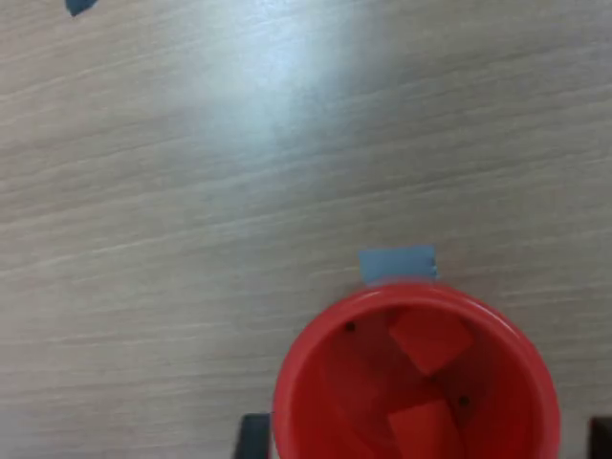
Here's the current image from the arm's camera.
### Range to point (219,256), in cm?
28.0

### Point (338,43) and point (573,280): distance, in cm?
14.7

### What depth does the camera see point (573,280) at, in cm?
25.8

### In this image, is point (338,43) over 40 centimeters away from the camera? Write 1 for yes and 0 for no.
0

### Can you estimate how far point (208,82) is from point (219,256), in cm?
8.2

### Depth reading at point (124,401), in cm?
29.5

### camera to point (570,285) distance pls
[cm]
25.9

### What is the depth value of point (91,163), in cm?
28.5

